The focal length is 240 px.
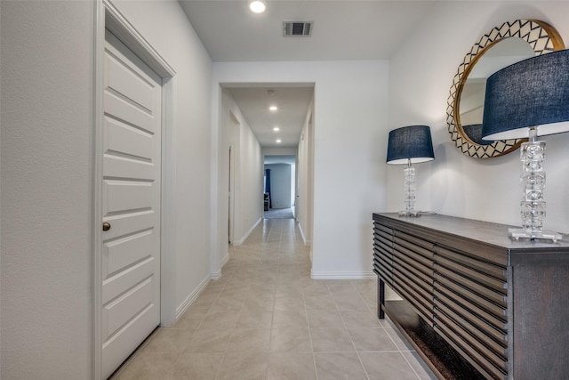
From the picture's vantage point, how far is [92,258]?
114cm

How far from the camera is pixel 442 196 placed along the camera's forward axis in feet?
6.32

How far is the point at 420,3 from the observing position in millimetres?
2064

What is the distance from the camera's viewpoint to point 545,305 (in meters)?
0.86

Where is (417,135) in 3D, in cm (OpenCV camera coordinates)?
(105, -43, 188)

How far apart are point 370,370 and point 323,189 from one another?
6.23 feet

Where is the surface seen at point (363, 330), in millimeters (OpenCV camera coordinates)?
(634, 1132, 1926)

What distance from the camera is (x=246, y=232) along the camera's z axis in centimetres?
570

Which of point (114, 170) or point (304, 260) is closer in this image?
point (114, 170)

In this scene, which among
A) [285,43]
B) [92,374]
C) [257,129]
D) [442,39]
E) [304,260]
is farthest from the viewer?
[257,129]

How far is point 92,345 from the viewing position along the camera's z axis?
3.78ft

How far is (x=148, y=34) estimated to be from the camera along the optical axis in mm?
1617

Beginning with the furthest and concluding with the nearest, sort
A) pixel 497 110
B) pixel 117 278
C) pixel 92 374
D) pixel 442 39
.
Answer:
pixel 442 39, pixel 117 278, pixel 92 374, pixel 497 110

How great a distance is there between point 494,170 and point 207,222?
266 cm

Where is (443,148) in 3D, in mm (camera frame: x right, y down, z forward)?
(1280, -337, 1928)

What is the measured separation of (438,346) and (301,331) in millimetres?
937

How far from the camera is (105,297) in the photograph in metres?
1.33

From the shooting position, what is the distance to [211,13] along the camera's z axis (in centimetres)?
220

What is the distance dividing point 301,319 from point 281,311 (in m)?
0.22

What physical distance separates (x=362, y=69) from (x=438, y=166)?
66.6 inches

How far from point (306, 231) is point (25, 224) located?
174 inches

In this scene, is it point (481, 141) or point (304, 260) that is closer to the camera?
point (481, 141)

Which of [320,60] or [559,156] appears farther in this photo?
[320,60]
